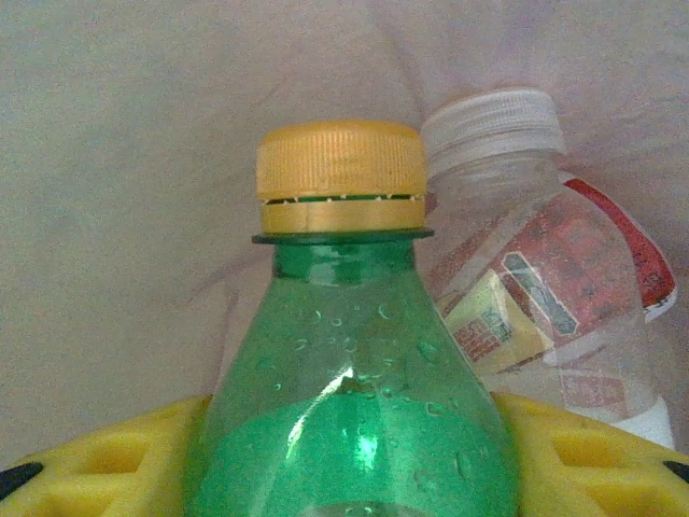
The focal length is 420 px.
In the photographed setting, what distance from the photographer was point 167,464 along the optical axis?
6.0 cm

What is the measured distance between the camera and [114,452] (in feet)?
0.22

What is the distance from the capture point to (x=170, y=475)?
0.195 ft

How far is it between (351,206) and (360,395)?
0.098 ft

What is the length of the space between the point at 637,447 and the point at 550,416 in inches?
0.49

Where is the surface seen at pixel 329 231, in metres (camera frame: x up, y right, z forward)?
(0.005, -0.003, 0.070)

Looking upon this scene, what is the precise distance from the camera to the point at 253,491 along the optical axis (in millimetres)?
58

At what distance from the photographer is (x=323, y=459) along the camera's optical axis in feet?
0.19

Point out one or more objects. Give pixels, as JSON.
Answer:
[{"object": "green bottle", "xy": [355, 355]}]

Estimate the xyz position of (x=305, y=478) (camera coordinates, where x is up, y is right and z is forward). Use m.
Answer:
(-0.030, -0.006, 0.058)

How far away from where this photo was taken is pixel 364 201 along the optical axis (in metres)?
0.07

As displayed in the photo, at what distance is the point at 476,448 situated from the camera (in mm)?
62

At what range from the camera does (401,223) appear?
0.241ft
